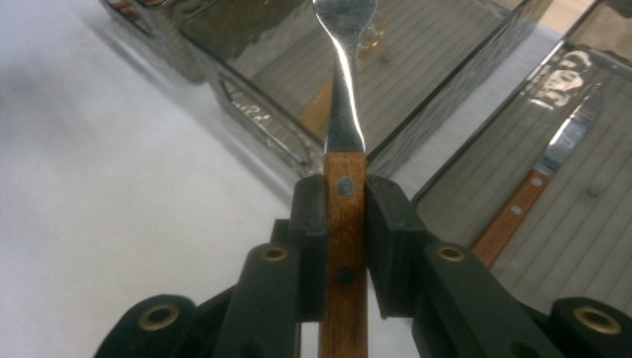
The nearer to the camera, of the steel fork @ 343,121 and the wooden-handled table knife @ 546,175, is the steel fork.
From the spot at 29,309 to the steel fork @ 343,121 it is 24.7 cm.
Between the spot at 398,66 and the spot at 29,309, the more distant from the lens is the spot at 398,66.
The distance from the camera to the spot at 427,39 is 29.0 cm.
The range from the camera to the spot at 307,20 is 30.4 cm.
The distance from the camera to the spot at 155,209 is 23.4 cm.
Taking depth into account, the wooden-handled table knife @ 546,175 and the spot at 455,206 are 6.4 cm apart.
